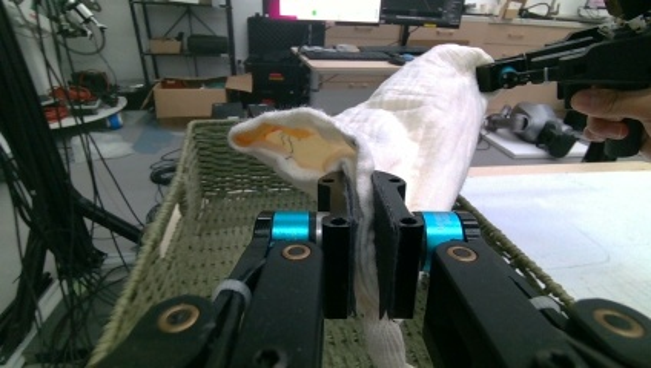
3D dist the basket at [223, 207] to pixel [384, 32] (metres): 2.41
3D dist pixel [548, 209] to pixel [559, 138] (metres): 2.22
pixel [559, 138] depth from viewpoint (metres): 2.30
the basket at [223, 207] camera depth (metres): 0.46
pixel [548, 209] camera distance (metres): 0.52
